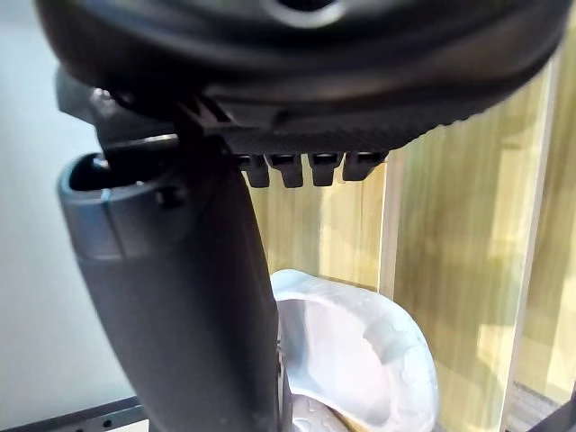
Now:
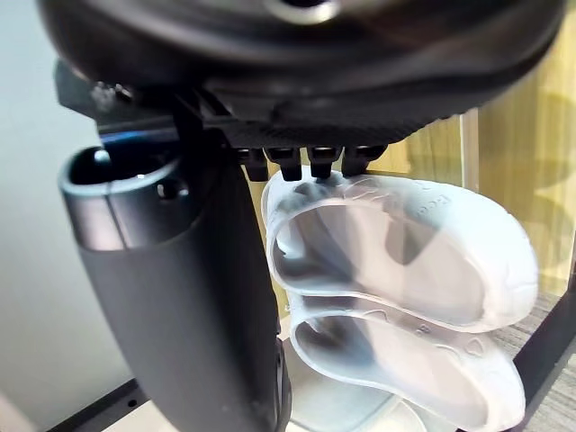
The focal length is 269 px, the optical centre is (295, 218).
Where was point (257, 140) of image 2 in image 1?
on the gripper
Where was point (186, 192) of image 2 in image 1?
on the gripper
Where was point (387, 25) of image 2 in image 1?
on the gripper
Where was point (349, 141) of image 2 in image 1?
on the gripper
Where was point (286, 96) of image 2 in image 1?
on the gripper
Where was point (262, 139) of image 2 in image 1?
on the gripper
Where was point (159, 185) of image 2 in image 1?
on the gripper
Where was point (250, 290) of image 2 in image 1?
on the gripper
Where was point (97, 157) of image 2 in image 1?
on the gripper
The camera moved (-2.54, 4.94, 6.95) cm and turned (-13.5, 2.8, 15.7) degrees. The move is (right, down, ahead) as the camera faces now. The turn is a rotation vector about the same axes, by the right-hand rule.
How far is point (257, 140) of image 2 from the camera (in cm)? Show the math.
Same point in image 1: it moves with the camera, so can't triangulate
Depth ≈ 6.5 cm
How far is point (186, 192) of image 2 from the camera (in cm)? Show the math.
Same point in image 1: it moves with the camera, so can't triangulate
Depth ≈ 4.9 cm
